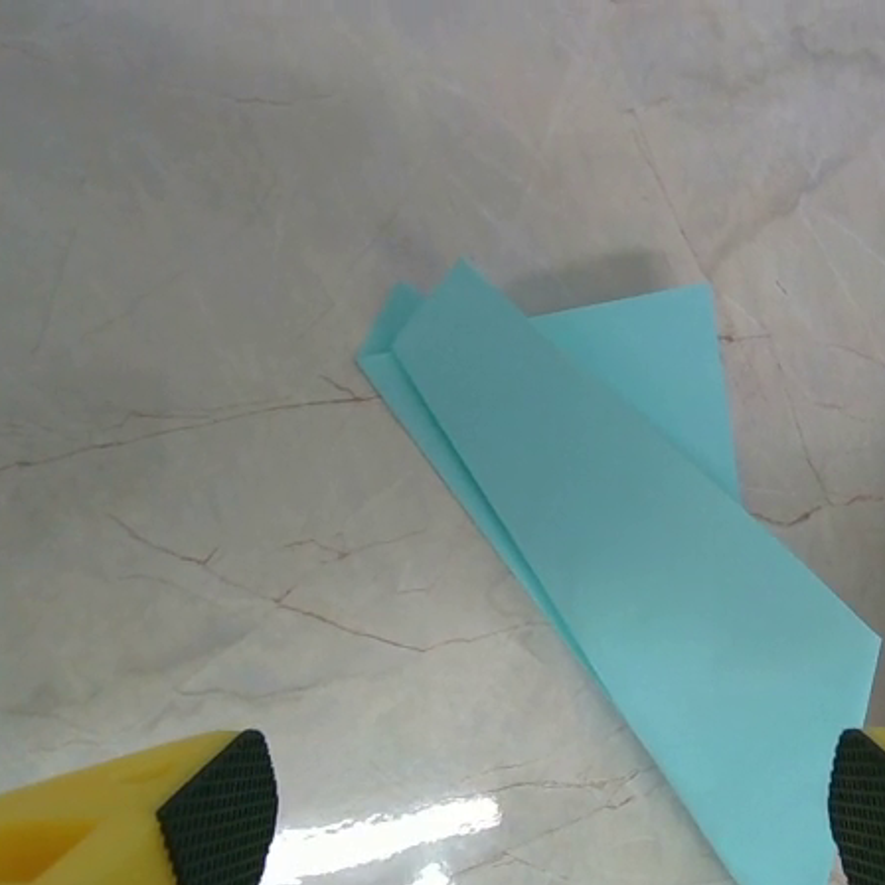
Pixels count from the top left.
(1) the paper plane at <615, 554> less than 1.5 inches from the end effector fingertips
Solution: No.
